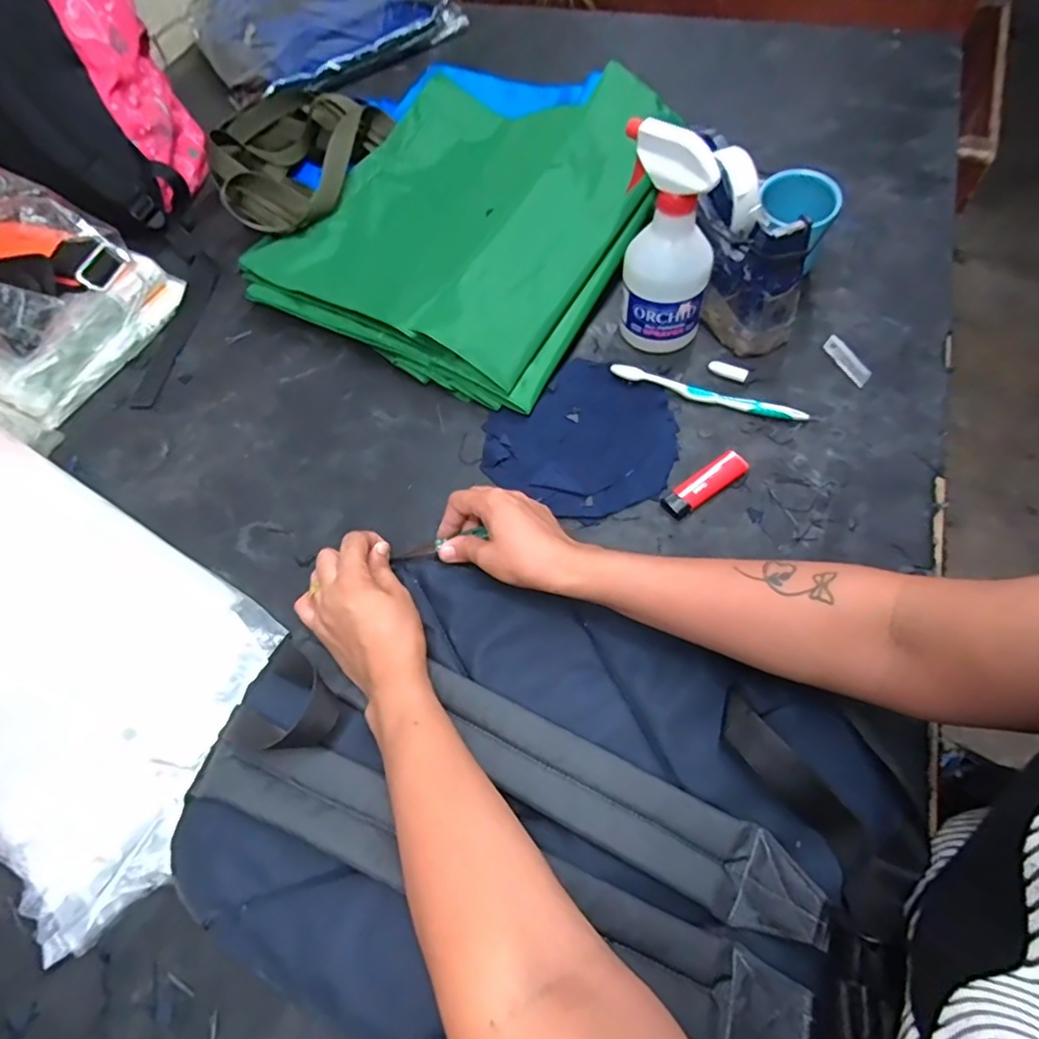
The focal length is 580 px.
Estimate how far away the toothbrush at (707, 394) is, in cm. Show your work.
Opposite edges: (610, 369), (807, 421)
Actual span across the view ~ 18.9 cm
Apparent span = sqrt((807 - 610)**2 + (421 - 369)**2) = 204 px
Depth = focal length * actual span / apparent span = 580 * 18.9 / 204 = 53.7 cm
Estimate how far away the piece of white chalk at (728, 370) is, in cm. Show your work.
Opposite edges: (707, 364), (747, 377)
Actual span across the view ~ 4.0 cm
Apparent span = sqrt((747 - 707)**2 + (377 - 364)**2) = 42 px
Depth = focal length * actual span / apparent span = 580 * 4.0 / 42 = 55.2 cm
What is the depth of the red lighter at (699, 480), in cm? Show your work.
Opposite edges: (667, 511), (742, 457)
Actual span across the view ~ 7.9 cm
Apparent span = sqrt((742 - 667)**2 + (511 - 457)**2) = 92 px
Depth = focal length * actual span / apparent span = 580 * 7.9 / 92 = 49.8 cm
